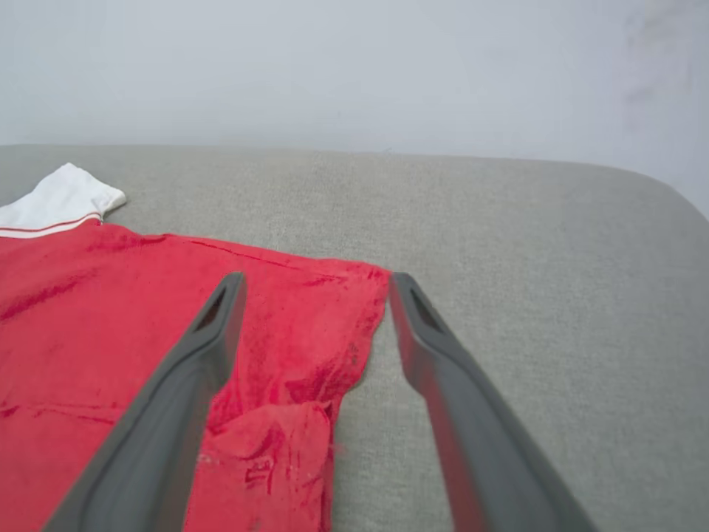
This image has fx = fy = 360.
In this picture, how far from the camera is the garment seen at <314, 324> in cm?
~25.4 centimetres

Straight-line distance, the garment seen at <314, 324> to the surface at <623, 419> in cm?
~19.7 centimetres

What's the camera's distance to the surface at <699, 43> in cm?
~49.1 centimetres

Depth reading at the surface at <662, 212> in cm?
~38.3 centimetres

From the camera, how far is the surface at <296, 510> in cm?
~16.8 centimetres

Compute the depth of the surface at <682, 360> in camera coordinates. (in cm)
~26.1 centimetres

